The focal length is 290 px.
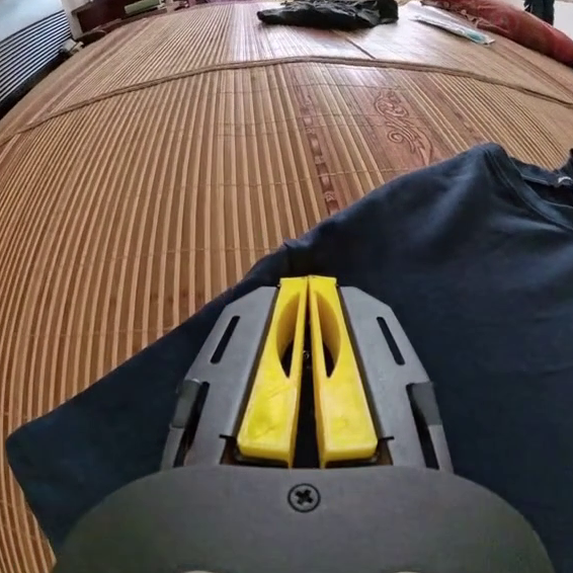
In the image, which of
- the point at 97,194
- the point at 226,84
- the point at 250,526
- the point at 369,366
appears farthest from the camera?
the point at 226,84

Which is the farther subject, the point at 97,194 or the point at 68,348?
the point at 97,194

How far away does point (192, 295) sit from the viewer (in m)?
0.145

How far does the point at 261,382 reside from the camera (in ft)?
0.258

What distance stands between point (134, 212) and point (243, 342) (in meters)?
0.145

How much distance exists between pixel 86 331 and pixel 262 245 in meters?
0.113

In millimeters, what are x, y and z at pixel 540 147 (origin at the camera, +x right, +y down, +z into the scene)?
(274, -151, 211)

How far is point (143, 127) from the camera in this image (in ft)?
0.770

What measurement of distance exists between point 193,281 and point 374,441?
0.120 meters

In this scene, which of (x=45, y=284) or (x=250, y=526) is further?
(x=45, y=284)

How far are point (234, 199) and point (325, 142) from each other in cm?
8.9

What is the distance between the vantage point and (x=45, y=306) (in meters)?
0.146

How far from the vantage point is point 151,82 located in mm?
293

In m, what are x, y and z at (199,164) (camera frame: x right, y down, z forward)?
(-0.065, -0.090, 0.197)

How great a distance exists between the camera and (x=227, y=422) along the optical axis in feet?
0.219

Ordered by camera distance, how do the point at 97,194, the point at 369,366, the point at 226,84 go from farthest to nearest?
the point at 226,84 > the point at 97,194 > the point at 369,366

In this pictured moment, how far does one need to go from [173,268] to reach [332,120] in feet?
0.590

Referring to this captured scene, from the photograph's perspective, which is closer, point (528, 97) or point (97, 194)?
point (97, 194)

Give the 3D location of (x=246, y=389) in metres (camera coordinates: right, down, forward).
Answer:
(-0.011, 0.028, 0.076)

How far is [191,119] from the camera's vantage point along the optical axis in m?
0.232

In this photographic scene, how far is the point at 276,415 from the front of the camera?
0.070 m

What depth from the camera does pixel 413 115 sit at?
0.226 m

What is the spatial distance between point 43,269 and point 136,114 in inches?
7.58
